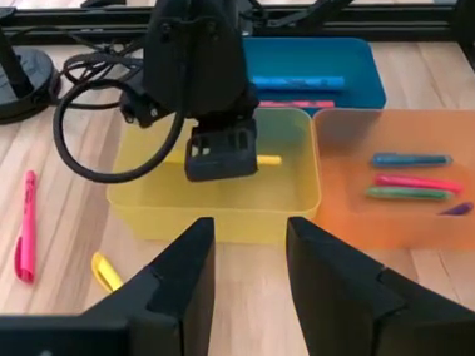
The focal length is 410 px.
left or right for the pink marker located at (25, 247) left
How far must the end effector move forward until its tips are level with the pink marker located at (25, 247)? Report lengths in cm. 24.2
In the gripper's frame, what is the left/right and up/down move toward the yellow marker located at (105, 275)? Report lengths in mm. 111 to the left, 161 down
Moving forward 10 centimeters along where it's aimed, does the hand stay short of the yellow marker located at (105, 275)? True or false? true
